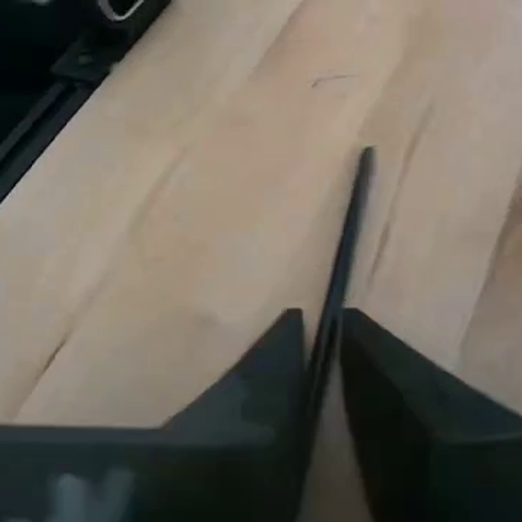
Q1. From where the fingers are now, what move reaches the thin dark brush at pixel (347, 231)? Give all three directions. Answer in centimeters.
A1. You'd move 0.3 cm to the right, 2.8 cm up and 0.3 cm back.

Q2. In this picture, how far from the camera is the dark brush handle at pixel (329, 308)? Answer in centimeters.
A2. It's 9.2 cm away.

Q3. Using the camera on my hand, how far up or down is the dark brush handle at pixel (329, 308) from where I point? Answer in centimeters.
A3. Move 1.5 cm up.

